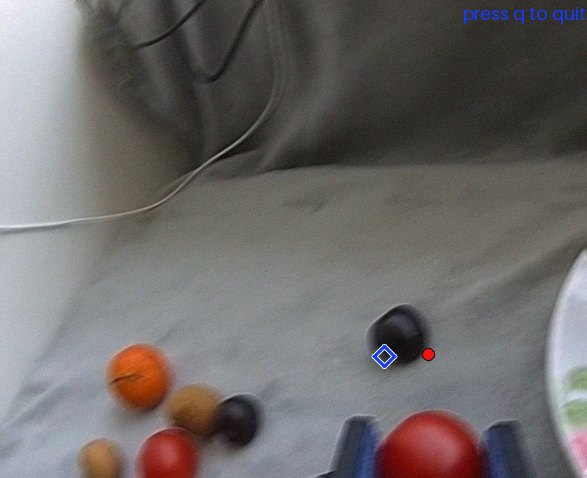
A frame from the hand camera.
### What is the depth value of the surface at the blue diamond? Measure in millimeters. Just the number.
238

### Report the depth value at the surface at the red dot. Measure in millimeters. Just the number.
232

